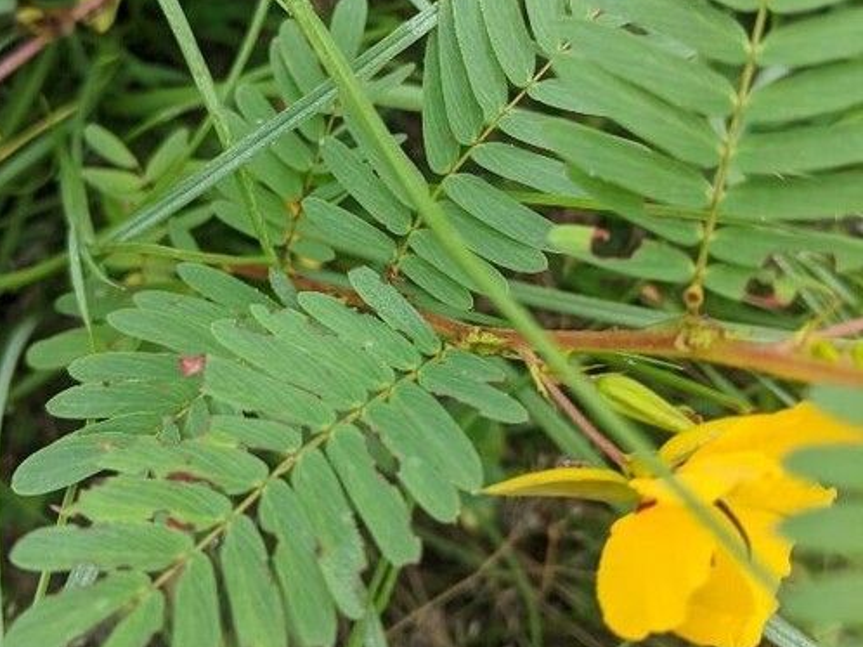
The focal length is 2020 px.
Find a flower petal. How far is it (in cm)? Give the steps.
Position in the image: (567, 484)
Edge pixels: (486, 488), (631, 488)
Apparent size = 631 - 486 = 145 px
Physical size ≈ 1.3 cm
Distance = focal length * physical size / apparent size = 2020 * 1.3 / 145 = 18.1 cm
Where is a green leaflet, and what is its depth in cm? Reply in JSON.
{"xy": [196, 639], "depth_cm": 16.5}
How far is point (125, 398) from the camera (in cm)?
19.1
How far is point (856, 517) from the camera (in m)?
0.151
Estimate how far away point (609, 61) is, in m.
0.172
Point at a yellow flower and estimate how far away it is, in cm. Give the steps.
Position in the image: (678, 538)
Edge pixels: (598, 594), (851, 427)
Apparent size = sqrt((851 - 598)^2 + (594 - 427)^2) = 303 px
Physical size ≈ 2.6 cm
Distance = focal length * physical size / apparent size = 2020 * 2.6 / 303 = 17.3 cm
